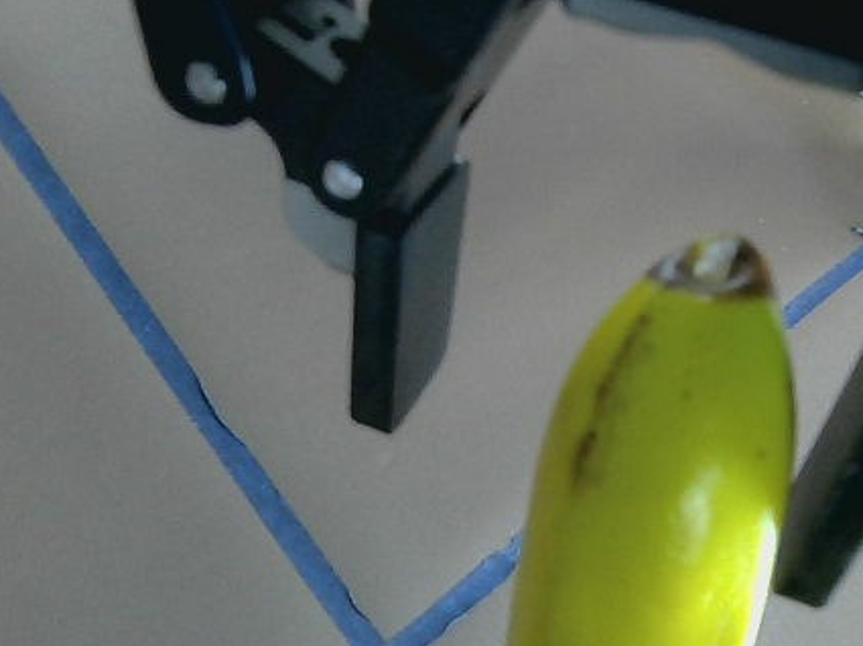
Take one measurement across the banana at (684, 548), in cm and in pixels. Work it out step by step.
Actual size ≈ 3.0 cm
Endpoints: (529, 519), (770, 565)
Size in the image = √((770 − 529)² + (565 − 519)²) = 245 px
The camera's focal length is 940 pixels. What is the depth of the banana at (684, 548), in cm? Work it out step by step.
Depth = focal length × actual size ÷ size in the image = 940 × 3.0 ÷ 245 = 11.5 cm
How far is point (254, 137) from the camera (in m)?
0.360
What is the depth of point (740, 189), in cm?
46.0
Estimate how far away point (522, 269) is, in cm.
38.7
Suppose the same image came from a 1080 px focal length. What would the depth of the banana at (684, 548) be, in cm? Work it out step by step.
Depth = focal length × actual size ÷ size in the image = 1080 × 3.0 ÷ 245 = 13.2 cm
